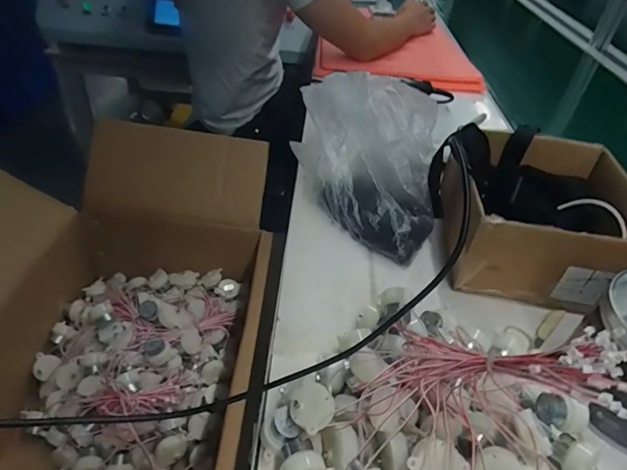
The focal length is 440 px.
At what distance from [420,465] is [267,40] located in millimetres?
953

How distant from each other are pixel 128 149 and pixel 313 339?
16.89 inches

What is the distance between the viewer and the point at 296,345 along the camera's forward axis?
41.3cm

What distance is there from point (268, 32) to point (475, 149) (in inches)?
26.47

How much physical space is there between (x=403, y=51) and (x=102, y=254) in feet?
2.600

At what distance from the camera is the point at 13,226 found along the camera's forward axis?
58.3 cm

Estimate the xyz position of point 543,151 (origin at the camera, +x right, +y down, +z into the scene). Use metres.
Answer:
(0.291, -0.106, 0.553)

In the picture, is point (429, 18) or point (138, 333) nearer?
point (138, 333)

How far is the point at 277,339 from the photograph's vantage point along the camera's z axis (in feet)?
1.365

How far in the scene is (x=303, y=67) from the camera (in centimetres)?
146.1

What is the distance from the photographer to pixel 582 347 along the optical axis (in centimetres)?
23.5

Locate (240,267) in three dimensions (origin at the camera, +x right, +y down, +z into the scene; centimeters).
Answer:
(-11.5, 5.2, 68.5)

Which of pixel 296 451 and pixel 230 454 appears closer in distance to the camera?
pixel 296 451

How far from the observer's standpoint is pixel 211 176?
28.37 inches

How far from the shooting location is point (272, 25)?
98.6cm

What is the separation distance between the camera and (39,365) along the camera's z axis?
1.834 feet

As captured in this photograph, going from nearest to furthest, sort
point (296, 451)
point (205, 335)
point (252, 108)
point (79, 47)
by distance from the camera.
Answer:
point (296, 451) → point (205, 335) → point (252, 108) → point (79, 47)

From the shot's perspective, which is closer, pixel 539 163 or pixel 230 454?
pixel 230 454

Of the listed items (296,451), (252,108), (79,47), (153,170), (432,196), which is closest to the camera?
(296,451)

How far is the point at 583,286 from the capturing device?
443 mm

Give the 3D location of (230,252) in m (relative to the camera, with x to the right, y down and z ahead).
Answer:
(-0.130, 0.028, 0.680)

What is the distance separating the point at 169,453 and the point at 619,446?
44.7cm

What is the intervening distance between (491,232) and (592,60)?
4.058 ft
